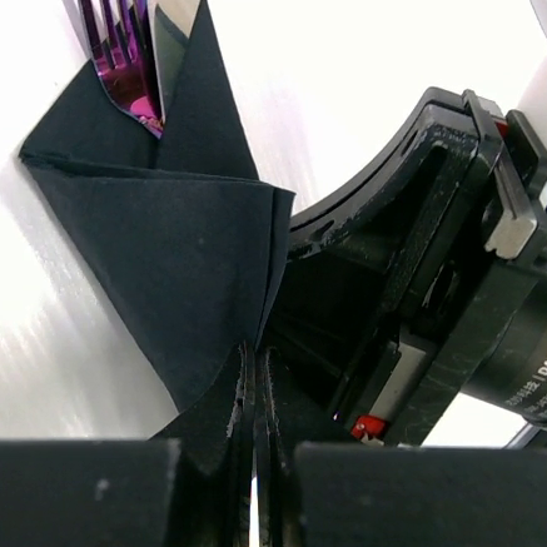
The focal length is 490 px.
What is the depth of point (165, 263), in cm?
15.1
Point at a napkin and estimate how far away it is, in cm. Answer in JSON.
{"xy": [178, 228], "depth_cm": 14.7}
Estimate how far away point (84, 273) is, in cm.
17.6
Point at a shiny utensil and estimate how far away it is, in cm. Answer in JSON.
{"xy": [125, 69], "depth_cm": 18.1}
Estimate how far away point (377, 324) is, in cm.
13.4
